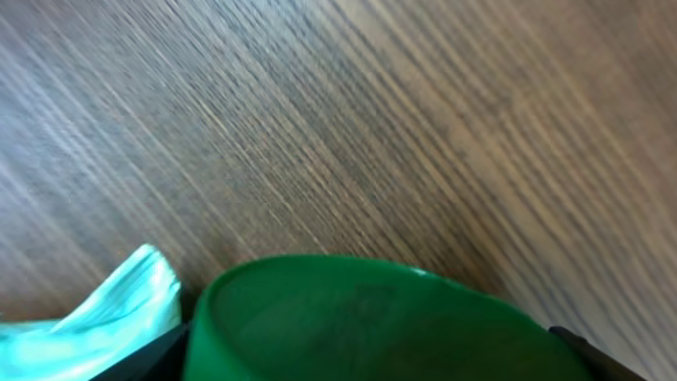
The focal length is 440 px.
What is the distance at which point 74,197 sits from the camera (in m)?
0.117

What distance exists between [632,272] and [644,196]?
0.065 feet

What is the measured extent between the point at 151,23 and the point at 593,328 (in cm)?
13.4

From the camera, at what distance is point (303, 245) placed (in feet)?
0.371

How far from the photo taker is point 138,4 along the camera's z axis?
109mm

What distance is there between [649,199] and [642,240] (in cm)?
1.0

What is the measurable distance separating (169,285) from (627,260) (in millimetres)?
114

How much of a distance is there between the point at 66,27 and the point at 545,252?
13.0cm

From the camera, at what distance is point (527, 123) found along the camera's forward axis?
0.342 feet

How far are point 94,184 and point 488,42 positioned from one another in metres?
0.103

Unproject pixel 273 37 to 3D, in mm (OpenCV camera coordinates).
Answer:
(-15, -37, 107)

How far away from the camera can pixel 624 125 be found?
102mm

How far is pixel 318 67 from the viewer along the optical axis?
107mm

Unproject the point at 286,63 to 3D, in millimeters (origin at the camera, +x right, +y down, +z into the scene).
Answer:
(-12, -31, 107)

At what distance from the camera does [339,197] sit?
0.111 metres

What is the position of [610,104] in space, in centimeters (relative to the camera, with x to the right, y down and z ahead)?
(6.6, -2.1, 10.2)

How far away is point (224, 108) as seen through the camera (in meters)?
0.110

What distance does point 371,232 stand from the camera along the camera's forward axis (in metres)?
0.111
